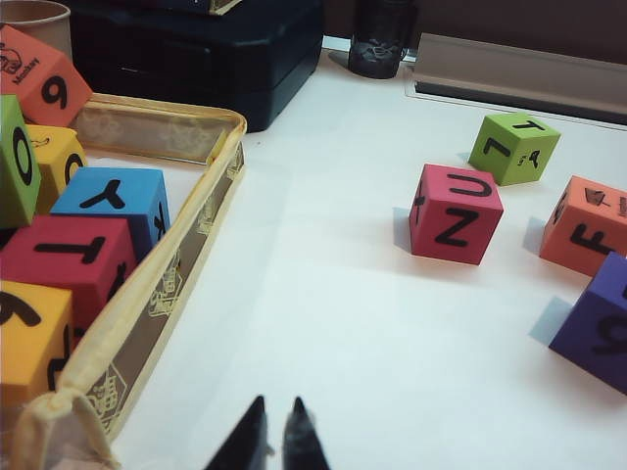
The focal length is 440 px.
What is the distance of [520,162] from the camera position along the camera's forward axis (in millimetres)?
416

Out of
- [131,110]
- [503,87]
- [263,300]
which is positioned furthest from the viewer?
[503,87]

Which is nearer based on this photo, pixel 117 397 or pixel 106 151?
pixel 117 397

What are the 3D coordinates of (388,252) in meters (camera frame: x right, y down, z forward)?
(0.049, 0.012, 0.328)

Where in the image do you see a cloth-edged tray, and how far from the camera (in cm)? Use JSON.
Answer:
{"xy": [156, 285], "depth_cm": 21.2}

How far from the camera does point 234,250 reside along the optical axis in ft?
1.02

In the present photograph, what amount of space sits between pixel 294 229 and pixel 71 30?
0.29 metres

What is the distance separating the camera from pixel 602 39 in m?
0.65

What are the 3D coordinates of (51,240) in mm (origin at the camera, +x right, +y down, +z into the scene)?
(-133, 2, 221)

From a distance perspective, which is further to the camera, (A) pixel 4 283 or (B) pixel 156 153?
(B) pixel 156 153

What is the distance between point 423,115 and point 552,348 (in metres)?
0.35

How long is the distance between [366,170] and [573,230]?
0.18m

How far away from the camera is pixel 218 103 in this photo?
0.43 m

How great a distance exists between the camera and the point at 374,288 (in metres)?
0.30

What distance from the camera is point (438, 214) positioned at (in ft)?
1.00

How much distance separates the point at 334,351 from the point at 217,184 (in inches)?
5.27

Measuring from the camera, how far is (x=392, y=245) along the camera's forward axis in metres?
0.34

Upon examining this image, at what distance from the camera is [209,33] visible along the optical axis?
404 millimetres
